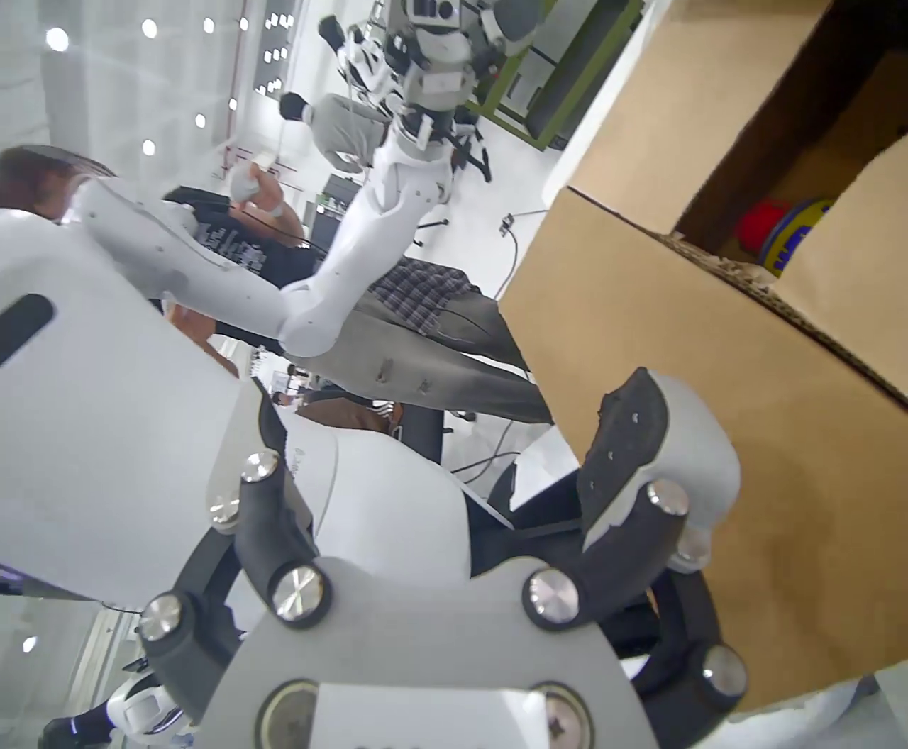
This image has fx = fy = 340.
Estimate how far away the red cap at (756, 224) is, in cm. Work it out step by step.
Physical size ≈ 3.8 cm
Edges: (741, 248), (773, 200)
Size in pixels = √((773 - 741)² + (248 - 200)²) = 58 px
Depth = focal length × physical size / size in pixels = 340 × 3.8 / 58 = 22.3 cm
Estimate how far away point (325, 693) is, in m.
0.046
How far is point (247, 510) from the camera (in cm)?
7.2
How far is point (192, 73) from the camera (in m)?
4.035
